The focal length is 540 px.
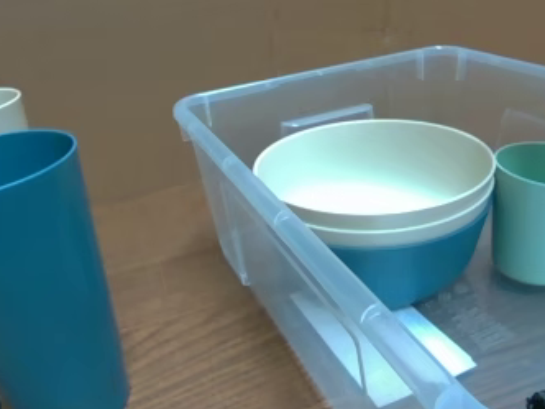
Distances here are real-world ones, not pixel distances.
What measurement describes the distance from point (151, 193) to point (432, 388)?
1.654ft

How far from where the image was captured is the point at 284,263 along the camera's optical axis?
29.8cm

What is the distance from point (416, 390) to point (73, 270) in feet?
0.601

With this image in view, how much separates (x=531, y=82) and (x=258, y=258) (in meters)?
0.259

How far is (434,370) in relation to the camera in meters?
0.157

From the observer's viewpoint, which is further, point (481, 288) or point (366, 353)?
point (481, 288)

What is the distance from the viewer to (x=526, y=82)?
0.429 m

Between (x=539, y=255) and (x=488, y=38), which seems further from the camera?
(x=488, y=38)

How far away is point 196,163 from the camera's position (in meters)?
0.623

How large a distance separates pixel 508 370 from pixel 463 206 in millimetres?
103

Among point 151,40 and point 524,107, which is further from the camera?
point 151,40

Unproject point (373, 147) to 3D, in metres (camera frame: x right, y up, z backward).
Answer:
(0.085, 0.048, -0.451)

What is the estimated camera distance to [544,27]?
718mm

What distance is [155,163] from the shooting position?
0.607 metres

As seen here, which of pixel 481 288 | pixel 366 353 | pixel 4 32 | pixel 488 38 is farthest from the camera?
pixel 488 38

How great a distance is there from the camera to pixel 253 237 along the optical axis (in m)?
0.345

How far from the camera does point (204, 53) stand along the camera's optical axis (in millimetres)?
577

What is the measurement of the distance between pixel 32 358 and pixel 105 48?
0.360 m

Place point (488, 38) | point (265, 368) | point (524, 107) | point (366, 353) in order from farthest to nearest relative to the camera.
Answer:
point (488, 38) > point (524, 107) > point (265, 368) > point (366, 353)

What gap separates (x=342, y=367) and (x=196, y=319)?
17.1cm

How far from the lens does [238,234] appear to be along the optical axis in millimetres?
395

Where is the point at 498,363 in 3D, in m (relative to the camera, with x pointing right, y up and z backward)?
(0.139, -0.098, -0.325)

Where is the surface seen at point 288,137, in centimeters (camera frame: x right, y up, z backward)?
(1.2, 5.4, -43.4)
